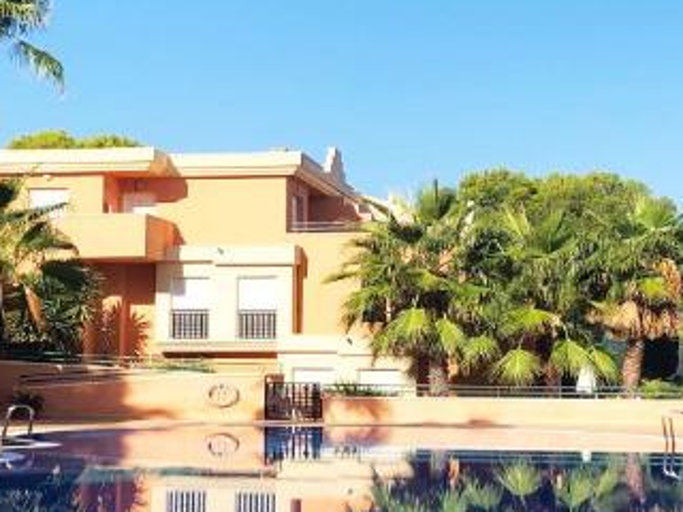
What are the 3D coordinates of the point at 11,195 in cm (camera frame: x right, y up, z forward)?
(-691, 127, 3120)

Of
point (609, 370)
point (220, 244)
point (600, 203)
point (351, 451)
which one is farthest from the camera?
point (600, 203)

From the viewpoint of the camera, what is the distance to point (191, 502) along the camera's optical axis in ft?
59.7

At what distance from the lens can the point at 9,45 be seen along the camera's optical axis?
85.4ft

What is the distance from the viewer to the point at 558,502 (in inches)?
771

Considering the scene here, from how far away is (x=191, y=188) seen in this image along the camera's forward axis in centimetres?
4517

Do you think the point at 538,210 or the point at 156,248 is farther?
the point at 538,210

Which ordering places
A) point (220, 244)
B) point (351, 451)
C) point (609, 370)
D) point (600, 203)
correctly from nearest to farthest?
point (351, 451), point (609, 370), point (220, 244), point (600, 203)

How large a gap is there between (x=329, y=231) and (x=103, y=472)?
2267 cm

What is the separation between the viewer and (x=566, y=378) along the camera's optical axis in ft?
126

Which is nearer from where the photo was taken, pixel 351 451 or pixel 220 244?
pixel 351 451

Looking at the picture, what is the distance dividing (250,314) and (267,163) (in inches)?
177

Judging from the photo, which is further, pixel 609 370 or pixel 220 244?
pixel 220 244

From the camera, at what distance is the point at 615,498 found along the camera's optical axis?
20.0 m

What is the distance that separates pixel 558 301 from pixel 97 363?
1210 cm

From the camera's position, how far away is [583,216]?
4839 centimetres

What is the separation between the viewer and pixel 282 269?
143 feet

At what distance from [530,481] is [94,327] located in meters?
23.4

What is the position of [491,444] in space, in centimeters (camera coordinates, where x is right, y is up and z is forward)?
(291, -367, 2986)

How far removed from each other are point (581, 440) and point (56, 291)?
13.5 m

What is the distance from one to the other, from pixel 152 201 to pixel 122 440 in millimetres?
16615

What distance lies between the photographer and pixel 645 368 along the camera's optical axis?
45788 millimetres

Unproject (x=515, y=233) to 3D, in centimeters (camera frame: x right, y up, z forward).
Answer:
(439, 58, 3857)
